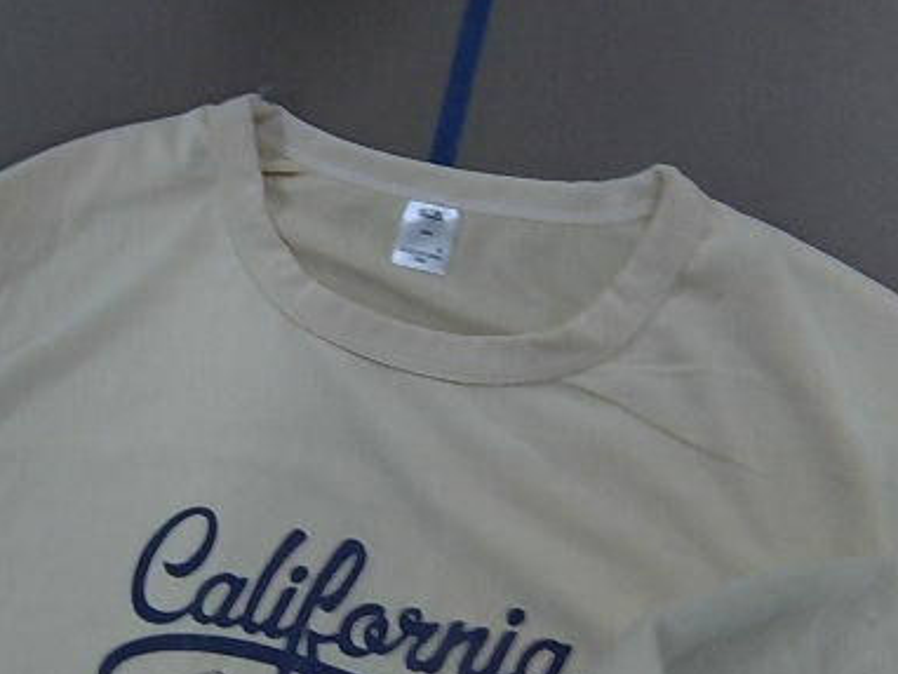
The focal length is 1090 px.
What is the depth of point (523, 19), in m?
0.420
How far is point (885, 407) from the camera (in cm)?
36.3
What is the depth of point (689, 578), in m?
0.370
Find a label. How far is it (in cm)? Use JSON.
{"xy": [426, 226], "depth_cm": 41.5}
